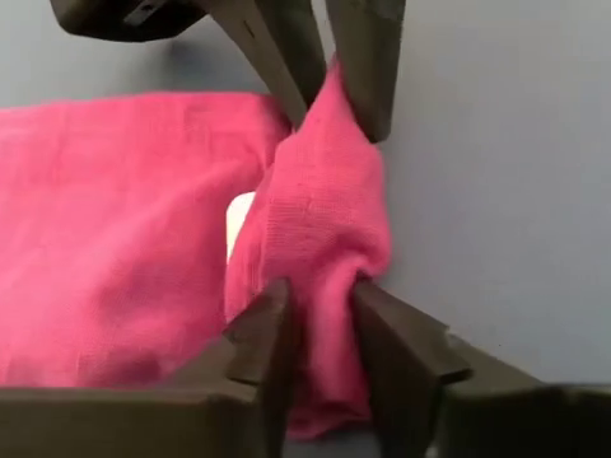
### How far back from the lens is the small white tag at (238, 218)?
4.5 in

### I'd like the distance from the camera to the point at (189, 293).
4.5 in

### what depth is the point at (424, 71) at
5.6 in

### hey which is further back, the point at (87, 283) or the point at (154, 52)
The point at (154, 52)

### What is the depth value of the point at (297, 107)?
4.4 in

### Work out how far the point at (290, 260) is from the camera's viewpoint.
3.8 in

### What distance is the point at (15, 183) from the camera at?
5.3 in

